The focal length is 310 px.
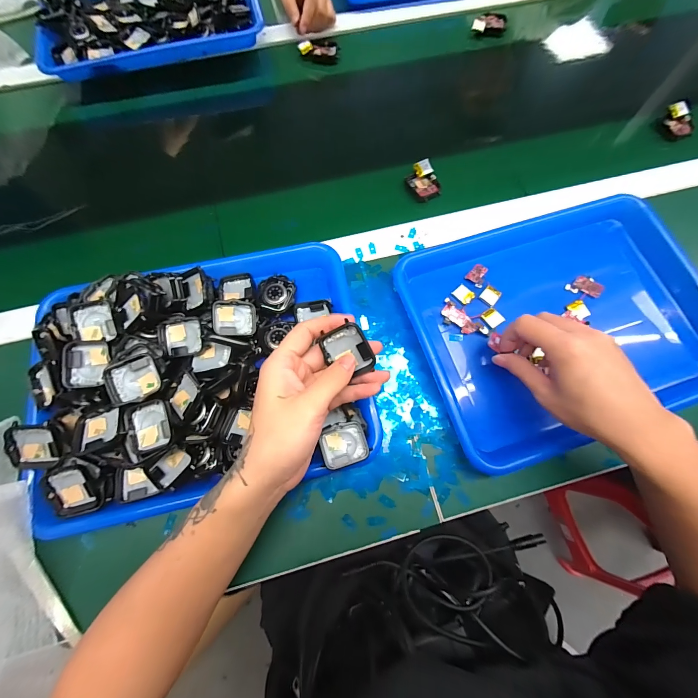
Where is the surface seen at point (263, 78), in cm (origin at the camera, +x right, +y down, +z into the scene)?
(-14.9, -47.3, 54.3)

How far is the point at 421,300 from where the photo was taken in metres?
0.358

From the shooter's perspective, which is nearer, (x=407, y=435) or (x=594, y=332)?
(x=594, y=332)

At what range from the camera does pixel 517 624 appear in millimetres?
331

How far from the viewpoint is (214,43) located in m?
0.455

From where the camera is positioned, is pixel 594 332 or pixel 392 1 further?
pixel 392 1

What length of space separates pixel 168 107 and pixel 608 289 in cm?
76.6

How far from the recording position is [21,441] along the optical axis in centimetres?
27.7

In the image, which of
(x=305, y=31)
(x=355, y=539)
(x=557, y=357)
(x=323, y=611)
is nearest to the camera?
(x=557, y=357)

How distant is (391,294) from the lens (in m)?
0.378

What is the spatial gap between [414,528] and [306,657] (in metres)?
0.204

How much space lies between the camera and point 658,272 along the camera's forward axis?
0.377 m

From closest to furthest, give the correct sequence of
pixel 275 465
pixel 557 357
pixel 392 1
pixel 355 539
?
pixel 275 465 → pixel 557 357 → pixel 355 539 → pixel 392 1

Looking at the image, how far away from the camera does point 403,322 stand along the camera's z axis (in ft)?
1.191

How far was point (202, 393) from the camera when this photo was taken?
0.272 meters

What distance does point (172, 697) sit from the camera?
2.302ft

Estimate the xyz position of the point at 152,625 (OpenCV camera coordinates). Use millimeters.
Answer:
(-139, 195, 220)

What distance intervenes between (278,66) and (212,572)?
0.711 metres

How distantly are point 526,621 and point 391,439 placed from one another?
249 millimetres

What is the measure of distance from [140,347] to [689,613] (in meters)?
0.526

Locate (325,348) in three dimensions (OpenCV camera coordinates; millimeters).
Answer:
(-20, 0, 261)

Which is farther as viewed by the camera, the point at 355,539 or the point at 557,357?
the point at 355,539

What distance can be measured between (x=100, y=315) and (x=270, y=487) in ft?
0.812
